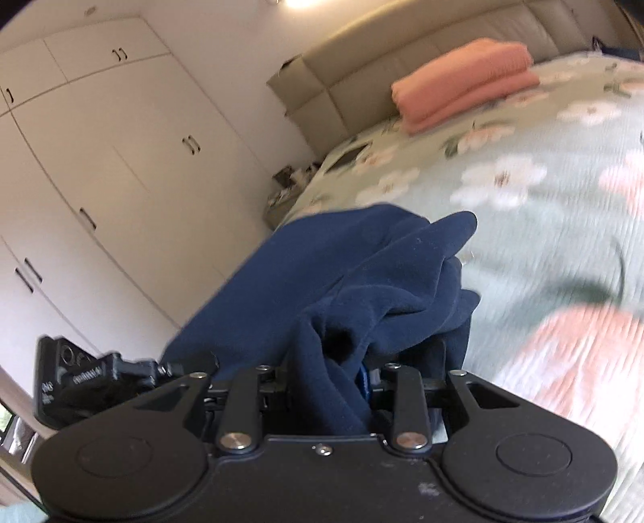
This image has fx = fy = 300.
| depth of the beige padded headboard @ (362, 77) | 135.7 cm. |
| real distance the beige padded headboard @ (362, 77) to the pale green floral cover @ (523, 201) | 139.9 cm. |
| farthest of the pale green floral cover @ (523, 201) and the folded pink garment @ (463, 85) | The folded pink garment. |
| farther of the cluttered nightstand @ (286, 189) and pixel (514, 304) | The cluttered nightstand @ (286, 189). |
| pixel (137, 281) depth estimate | 119.6 cm. |
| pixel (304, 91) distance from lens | 151.4 cm. |
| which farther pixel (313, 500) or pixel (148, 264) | Pixel (148, 264). |
